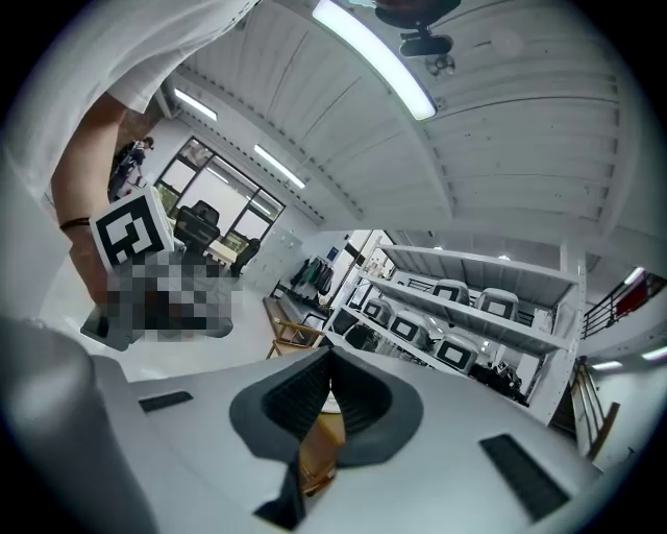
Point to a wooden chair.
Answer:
[293, 332]

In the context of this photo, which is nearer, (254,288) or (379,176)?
(379,176)

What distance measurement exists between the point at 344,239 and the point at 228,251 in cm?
391.2

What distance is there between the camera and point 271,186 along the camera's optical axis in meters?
3.850

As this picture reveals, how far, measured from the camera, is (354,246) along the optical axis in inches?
236.30

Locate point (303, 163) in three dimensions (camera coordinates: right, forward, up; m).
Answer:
(-0.489, 2.372, 1.841)

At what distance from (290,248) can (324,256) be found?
1.298 meters

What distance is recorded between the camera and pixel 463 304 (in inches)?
41.16

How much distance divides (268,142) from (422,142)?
2.810m

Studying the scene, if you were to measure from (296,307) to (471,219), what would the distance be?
12.846 ft

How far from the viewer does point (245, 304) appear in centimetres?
271.2

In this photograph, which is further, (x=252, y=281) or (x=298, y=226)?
(x=298, y=226)

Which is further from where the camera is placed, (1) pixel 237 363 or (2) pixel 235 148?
(2) pixel 235 148

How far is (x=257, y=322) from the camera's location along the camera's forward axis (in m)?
2.341

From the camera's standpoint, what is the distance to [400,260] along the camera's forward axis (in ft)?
6.206

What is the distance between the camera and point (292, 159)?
2.683 meters

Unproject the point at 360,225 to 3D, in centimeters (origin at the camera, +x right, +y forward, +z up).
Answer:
(60.5, 334.1, 98.1)

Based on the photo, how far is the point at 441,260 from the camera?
1.331m
